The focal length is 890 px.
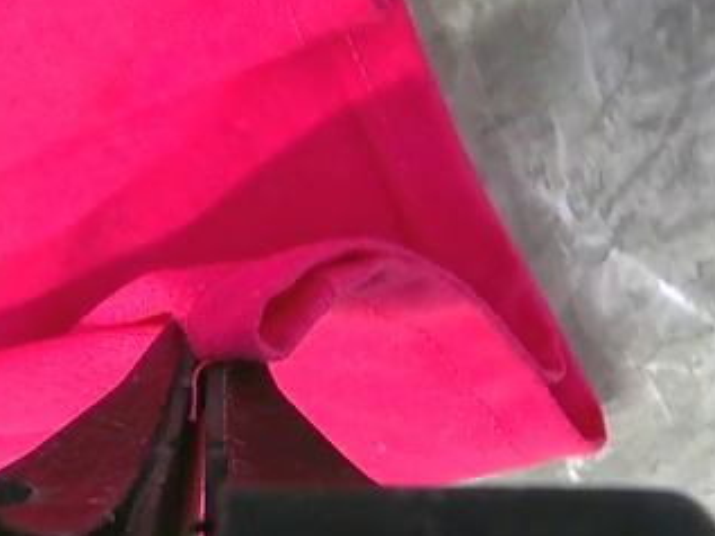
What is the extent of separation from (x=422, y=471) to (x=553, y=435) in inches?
1.22

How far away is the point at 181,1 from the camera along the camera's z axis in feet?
0.51

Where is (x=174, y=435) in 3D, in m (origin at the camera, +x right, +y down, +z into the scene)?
(-0.019, 0.018, 0.093)

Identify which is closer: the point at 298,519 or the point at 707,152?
the point at 298,519

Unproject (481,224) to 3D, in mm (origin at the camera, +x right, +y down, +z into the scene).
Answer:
(23, -9, 174)

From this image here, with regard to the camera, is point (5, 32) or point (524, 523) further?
point (5, 32)

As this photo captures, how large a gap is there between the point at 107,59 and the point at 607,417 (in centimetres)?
12.8

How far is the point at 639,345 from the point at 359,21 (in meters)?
0.09

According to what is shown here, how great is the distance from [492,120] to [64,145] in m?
0.09

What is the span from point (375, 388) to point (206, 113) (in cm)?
7.0

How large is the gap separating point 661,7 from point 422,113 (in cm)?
4.3

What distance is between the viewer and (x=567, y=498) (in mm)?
36

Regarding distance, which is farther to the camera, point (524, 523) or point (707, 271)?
point (707, 271)

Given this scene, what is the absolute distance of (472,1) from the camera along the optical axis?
0.515ft

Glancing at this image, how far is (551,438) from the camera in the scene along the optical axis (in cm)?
19.5

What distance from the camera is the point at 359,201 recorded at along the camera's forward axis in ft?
0.58

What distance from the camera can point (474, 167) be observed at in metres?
0.17

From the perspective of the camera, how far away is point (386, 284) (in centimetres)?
17.6

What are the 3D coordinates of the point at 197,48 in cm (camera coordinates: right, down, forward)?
(-3.0, -4.1, 16.0)

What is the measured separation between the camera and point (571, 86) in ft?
0.53

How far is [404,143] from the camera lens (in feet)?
0.55
